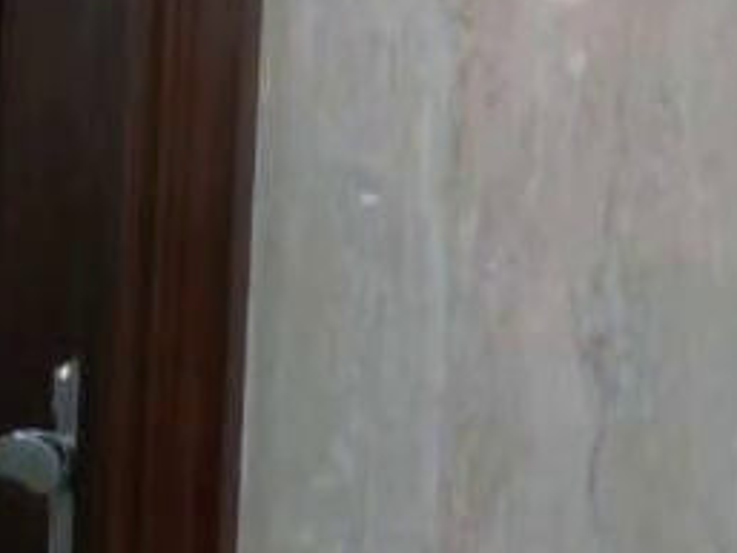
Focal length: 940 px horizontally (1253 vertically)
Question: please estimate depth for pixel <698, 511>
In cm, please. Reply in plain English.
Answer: Pixel <698, 511> appears at a camera distance of 35.9 cm.

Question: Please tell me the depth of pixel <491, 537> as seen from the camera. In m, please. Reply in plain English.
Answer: The depth of pixel <491, 537> is 0.380 m.

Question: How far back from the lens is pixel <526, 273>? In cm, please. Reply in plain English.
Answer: The camera sees pixel <526, 273> at a depth of 38.5 cm.

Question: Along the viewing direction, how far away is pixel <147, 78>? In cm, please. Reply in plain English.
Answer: Pixel <147, 78> has a depth from the camera of 41.3 cm.

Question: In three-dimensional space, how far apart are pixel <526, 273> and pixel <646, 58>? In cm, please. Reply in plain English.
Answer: The real-world distance between pixel <526, 273> and pixel <646, 58> is approximately 8.4 cm.

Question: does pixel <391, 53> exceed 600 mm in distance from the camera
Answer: No

